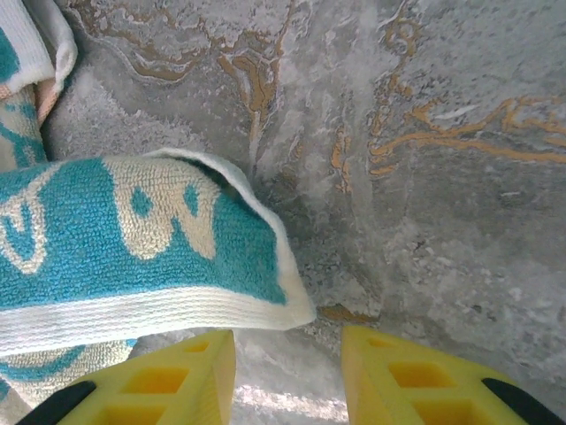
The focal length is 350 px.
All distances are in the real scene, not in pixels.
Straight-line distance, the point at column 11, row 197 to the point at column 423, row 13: 13.6 centimeters.
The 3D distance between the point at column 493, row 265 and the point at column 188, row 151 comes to 10.0 centimeters.
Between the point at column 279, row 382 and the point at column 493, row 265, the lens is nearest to the point at column 493, row 265.
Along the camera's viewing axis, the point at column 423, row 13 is 9.8 centimeters out.
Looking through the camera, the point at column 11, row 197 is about 10.7 centimeters away.
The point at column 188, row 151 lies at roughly 12.0 centimeters from the camera.
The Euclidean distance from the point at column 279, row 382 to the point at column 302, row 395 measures 0.9 centimeters.
